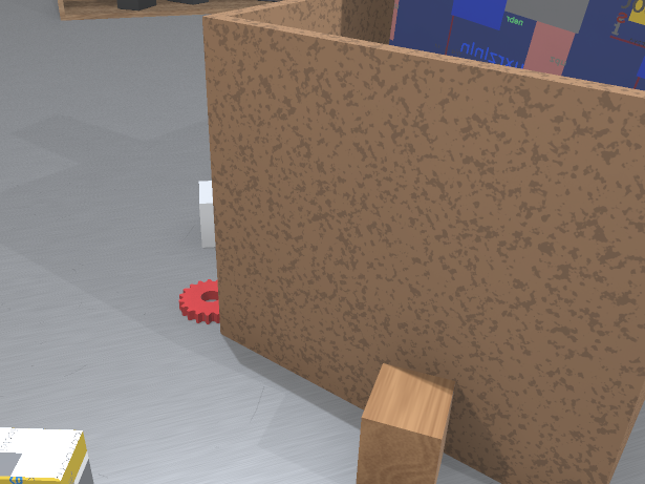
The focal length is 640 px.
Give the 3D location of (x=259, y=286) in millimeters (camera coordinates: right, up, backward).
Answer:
(-41, -28, -414)

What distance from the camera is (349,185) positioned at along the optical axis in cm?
33.7

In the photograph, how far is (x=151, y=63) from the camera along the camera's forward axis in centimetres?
110.6

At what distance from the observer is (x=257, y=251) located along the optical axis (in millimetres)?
402

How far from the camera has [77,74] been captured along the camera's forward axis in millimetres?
1037

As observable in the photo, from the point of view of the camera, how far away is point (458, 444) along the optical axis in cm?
36.3

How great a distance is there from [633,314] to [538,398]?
0.070 m

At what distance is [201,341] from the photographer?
0.453 m

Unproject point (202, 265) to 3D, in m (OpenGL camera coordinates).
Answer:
(-0.101, -0.020, -0.541)

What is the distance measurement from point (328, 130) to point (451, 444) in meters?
0.190

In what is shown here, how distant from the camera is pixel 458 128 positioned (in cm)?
28.7

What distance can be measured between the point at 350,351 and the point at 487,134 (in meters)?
0.164

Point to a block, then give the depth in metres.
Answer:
[404,437], 0.317 metres

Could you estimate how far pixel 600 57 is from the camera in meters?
0.368

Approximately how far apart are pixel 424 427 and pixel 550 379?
6.5 cm
